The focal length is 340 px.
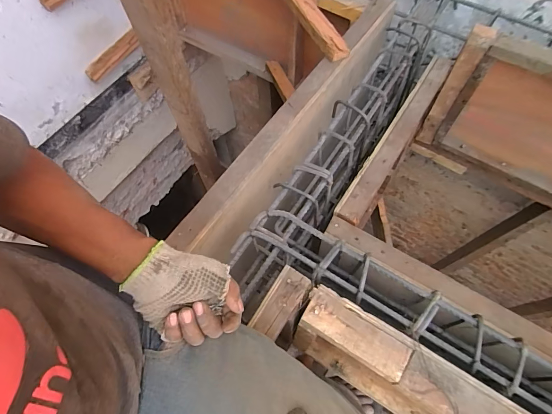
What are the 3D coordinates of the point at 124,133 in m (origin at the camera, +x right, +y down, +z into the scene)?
(-0.673, -0.328, 1.494)

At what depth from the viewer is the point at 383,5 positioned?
33.57 inches

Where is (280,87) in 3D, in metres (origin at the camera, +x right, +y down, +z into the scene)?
(0.015, -0.457, 1.287)

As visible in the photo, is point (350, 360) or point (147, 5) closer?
point (147, 5)

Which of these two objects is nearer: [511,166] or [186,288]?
[186,288]

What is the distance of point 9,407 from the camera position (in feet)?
0.736

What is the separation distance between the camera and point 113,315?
366 millimetres

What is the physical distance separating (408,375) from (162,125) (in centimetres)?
153.7

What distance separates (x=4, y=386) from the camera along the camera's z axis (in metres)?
0.218

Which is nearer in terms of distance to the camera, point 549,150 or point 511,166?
point 549,150

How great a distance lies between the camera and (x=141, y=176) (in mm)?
1792

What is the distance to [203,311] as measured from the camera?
39.0 centimetres

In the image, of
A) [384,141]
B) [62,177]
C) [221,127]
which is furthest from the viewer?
[221,127]

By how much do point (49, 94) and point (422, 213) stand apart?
1783 millimetres

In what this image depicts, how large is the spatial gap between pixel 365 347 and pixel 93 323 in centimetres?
37.2

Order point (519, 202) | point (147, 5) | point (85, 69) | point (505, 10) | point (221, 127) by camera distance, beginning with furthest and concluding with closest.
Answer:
1. point (221, 127)
2. point (519, 202)
3. point (85, 69)
4. point (505, 10)
5. point (147, 5)

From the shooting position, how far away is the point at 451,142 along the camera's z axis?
3.591ft

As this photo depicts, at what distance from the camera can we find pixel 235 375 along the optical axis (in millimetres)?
393

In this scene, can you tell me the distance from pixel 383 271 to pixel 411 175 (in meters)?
1.230

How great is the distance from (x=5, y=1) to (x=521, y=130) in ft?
4.784

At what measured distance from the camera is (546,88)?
792 mm

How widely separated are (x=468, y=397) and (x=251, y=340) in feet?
1.043

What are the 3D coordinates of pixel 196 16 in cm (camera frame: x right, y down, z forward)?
(-33.1, -79.0, 140.1)
